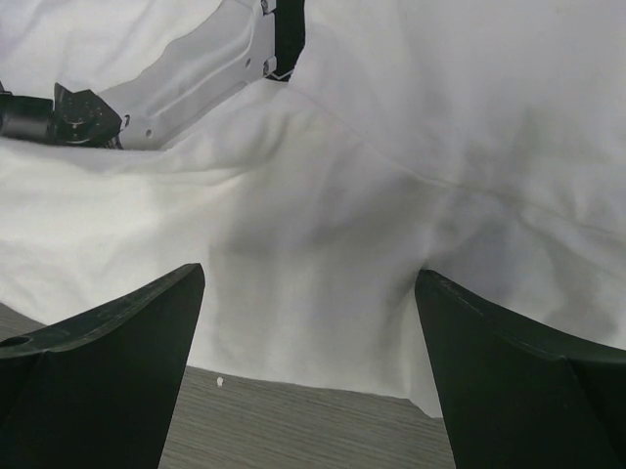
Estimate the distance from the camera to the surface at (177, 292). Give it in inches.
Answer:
Approx. 4.9 in.
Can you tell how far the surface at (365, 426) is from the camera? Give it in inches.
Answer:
Approx. 6.7 in.
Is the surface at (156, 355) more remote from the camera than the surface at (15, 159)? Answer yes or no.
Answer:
No.
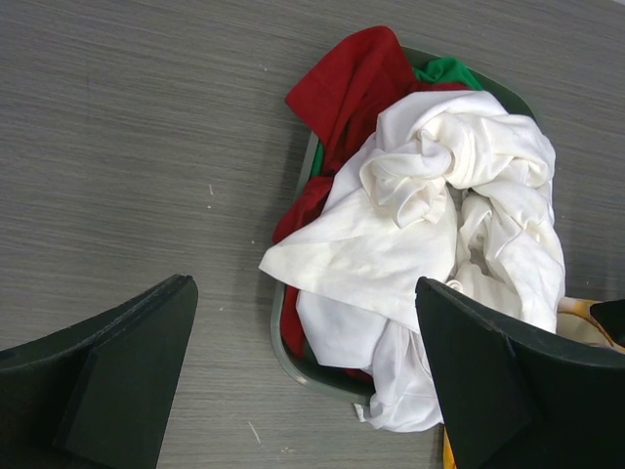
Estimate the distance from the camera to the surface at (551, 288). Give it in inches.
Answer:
Approx. 11.8 in.
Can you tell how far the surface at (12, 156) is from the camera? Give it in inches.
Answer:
Approx. 13.5 in.
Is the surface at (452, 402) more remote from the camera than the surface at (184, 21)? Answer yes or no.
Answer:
No.
